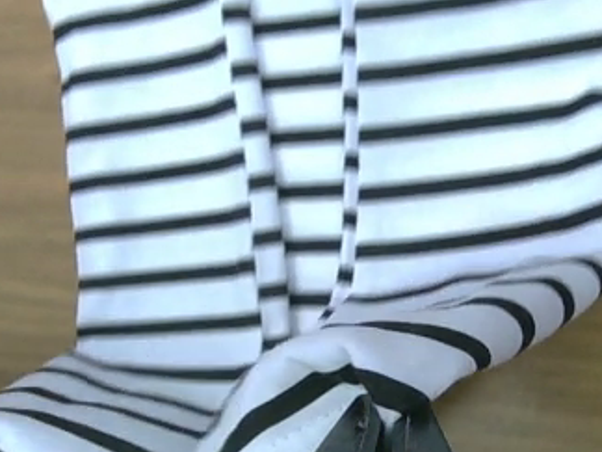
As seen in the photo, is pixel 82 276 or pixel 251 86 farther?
pixel 82 276

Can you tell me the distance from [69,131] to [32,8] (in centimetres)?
5.0

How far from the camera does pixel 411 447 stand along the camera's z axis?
4.21 inches

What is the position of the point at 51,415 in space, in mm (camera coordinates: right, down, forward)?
(-76, 58, 232)

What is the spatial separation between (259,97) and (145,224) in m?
0.07

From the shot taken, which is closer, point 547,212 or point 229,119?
point 547,212

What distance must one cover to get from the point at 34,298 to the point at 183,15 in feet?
0.42

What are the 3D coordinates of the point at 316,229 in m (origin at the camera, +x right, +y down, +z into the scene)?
(0.006, 0.002, 0.259)

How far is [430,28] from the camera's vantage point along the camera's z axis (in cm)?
23.8

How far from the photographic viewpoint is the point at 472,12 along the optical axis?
0.23m

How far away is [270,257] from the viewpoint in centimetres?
26.4

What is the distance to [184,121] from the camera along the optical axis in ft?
0.91

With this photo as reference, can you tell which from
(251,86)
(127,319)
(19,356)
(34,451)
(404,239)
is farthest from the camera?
(19,356)

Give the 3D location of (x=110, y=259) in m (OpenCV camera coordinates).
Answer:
(-0.071, 0.013, 0.294)

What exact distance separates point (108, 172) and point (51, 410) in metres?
0.10

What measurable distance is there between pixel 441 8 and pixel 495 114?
0.123ft

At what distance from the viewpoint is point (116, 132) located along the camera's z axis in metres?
0.29

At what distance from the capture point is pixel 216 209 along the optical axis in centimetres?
27.4

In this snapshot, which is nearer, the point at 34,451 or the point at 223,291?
the point at 34,451

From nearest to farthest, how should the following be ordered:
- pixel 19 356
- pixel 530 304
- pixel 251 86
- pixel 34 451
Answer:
pixel 530 304 → pixel 34 451 → pixel 251 86 → pixel 19 356

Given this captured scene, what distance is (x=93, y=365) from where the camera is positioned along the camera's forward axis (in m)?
0.29

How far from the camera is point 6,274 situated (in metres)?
0.32

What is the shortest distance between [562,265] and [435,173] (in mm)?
51
